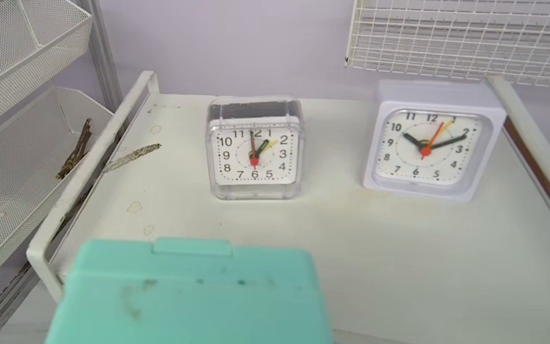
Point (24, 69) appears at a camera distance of 35.4 centimeters.
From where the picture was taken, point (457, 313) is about 20.2 centimeters away.
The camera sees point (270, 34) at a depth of 58.8 centimeters.
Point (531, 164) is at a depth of 28.7 centimeters.
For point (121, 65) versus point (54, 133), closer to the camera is point (54, 133).
